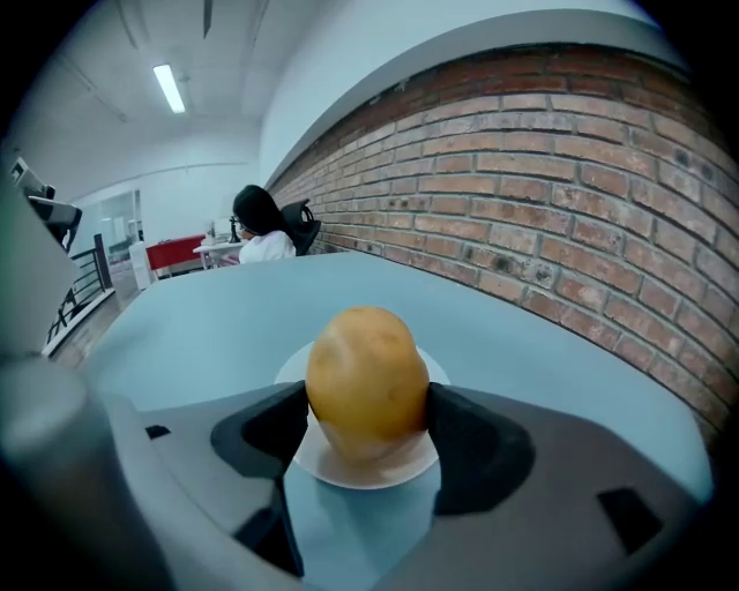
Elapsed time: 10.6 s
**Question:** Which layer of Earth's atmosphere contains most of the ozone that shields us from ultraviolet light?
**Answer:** Most of that ozone is in the stratosphere.

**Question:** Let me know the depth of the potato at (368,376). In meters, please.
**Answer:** 0.071

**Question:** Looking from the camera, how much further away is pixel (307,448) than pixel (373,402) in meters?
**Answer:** 0.025

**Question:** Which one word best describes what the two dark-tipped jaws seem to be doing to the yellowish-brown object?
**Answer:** Grasping

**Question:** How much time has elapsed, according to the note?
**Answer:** The elapsed time is 10.6 seconds.

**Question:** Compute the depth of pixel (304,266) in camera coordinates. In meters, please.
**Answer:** 0.526

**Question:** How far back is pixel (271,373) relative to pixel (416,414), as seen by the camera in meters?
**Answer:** 0.084

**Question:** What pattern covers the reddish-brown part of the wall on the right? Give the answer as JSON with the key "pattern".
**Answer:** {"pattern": "brick"}

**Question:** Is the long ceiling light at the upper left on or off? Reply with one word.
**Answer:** On

